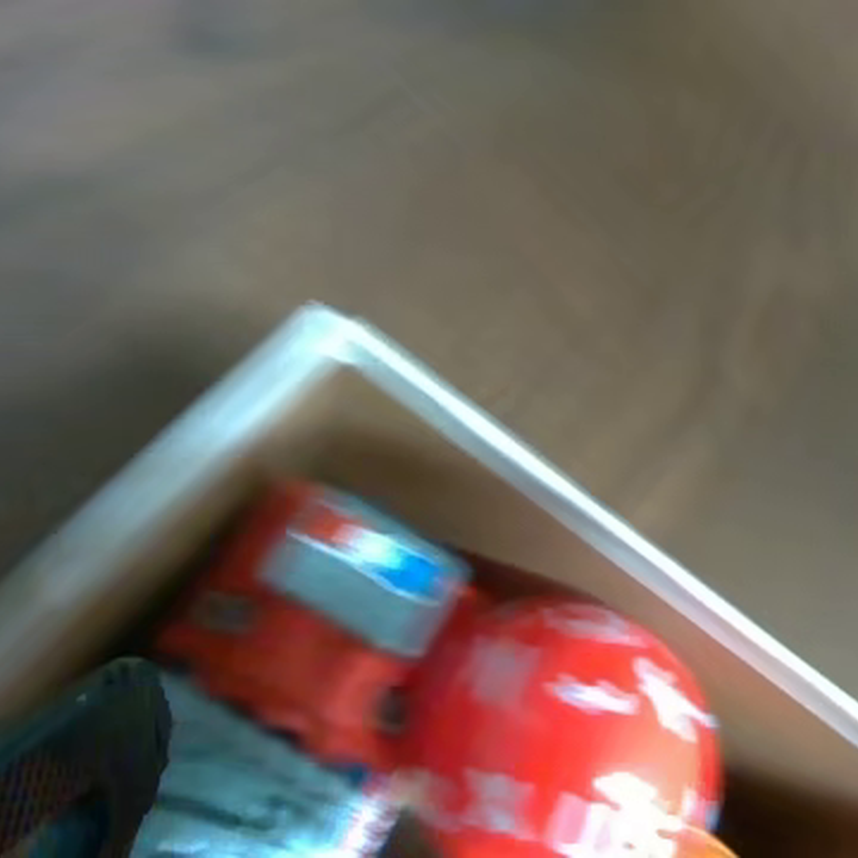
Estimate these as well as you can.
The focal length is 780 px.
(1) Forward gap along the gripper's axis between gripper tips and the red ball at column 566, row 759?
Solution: Close to 3.3 centimeters.
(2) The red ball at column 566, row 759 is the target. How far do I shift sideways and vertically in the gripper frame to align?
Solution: Move 0.9 centimeters to the right and 4.7 centimeters down.
